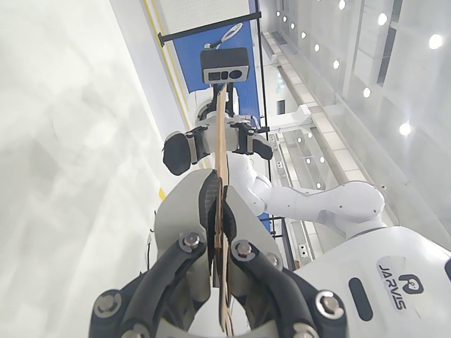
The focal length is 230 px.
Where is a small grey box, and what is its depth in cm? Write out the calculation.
Location: (222, 64)
Edges: (201, 67), (249, 63)
Apparent size = sqrt((249 - 201)**2 + (67 - 63)**2) = 48 px
True size ~ 6.2 cm
Distance from the camera = focal length * true size / apparent size = 230 * 6.2 / 48 = 29.7 cm
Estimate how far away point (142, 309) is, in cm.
6.6
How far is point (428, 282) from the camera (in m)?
0.329
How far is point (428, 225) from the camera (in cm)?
368.2
